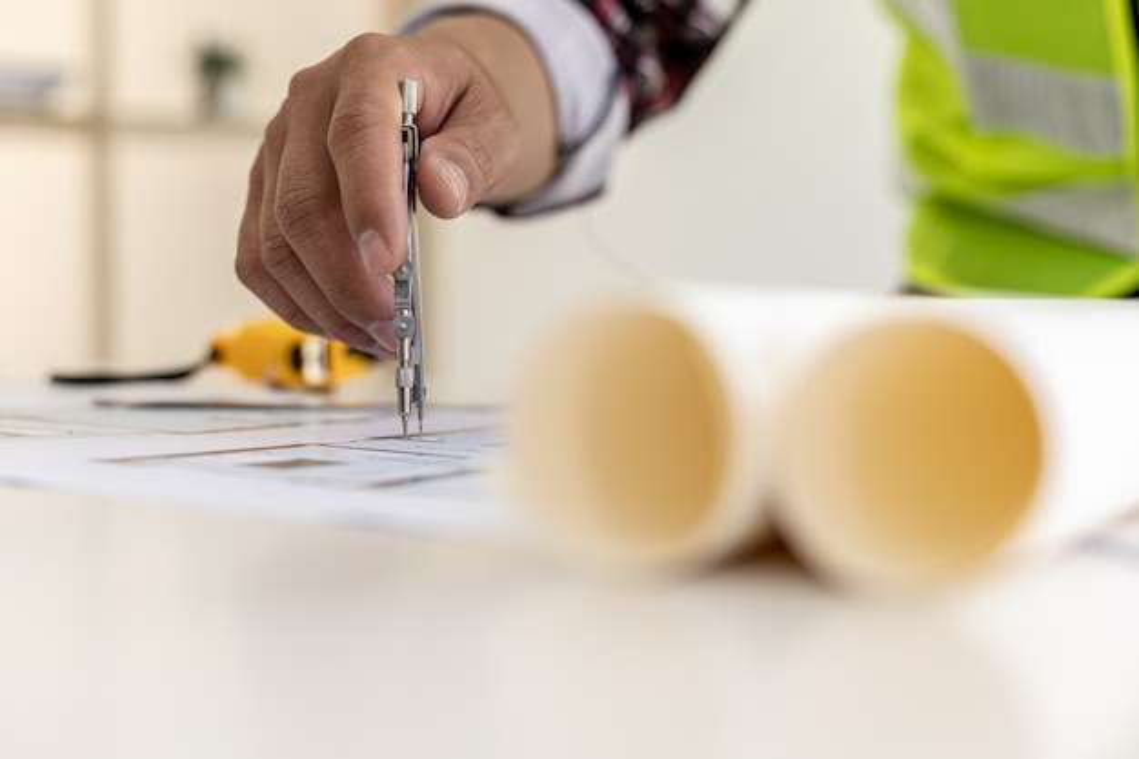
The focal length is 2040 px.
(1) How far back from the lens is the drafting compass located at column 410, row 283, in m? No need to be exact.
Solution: The depth is 0.75 metres.
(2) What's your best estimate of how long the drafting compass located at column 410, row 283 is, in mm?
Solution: Around 130 millimetres long.
